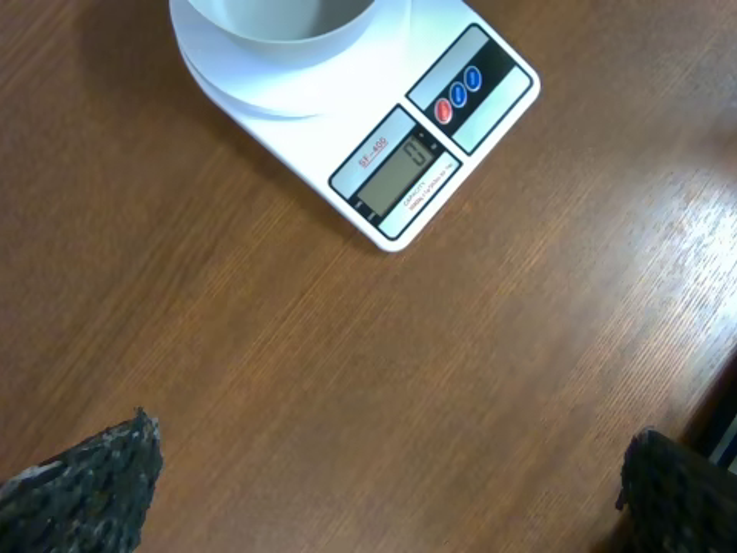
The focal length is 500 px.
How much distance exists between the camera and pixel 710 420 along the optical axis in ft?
1.021

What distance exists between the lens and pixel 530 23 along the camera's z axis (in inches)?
13.21

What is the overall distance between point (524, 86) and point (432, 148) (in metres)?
0.074

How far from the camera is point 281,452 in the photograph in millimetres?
313

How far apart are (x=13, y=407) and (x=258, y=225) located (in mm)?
187

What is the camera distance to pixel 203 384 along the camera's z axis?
1.040ft

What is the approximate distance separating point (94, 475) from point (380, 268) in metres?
0.251

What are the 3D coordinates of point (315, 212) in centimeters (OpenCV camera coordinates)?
(-3.4, -4.1, 32.6)

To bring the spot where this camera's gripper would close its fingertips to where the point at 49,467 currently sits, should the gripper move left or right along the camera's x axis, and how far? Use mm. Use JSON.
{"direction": "left", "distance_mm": 52}

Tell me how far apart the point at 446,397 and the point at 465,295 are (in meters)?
0.066

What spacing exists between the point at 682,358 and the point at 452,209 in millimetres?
181

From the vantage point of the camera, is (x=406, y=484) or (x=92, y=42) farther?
(x=92, y=42)

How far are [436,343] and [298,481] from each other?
0.121 meters

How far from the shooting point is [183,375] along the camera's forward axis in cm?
31.8

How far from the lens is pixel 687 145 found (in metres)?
0.327

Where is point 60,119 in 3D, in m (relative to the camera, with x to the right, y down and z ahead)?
(-0.199, -0.102, 0.334)

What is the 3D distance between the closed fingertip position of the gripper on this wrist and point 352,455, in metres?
0.231

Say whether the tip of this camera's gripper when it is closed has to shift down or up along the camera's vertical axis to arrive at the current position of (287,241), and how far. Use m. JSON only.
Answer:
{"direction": "up", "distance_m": 0.056}

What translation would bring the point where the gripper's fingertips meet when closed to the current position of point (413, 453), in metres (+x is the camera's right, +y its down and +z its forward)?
(0.023, 0.077, 0.216)

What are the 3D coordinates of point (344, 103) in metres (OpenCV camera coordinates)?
(-0.014, -0.104, 0.301)

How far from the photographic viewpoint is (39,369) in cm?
31.9

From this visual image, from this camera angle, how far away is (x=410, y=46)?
0.310 metres

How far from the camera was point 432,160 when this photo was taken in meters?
0.310

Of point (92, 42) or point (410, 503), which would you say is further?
point (92, 42)
